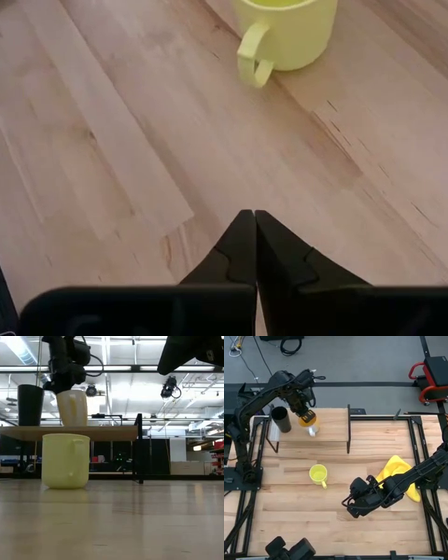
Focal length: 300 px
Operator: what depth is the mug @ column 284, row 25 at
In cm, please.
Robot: I'd estimate 22.5cm.
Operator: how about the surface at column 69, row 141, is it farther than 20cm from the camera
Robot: yep
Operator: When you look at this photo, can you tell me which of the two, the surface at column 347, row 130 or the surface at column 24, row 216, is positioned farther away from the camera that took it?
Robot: The surface at column 24, row 216, it's more distant.
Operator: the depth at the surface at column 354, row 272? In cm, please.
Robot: Maybe 23.9cm.
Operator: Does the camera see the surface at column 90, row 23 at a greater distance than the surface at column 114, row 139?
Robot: yep
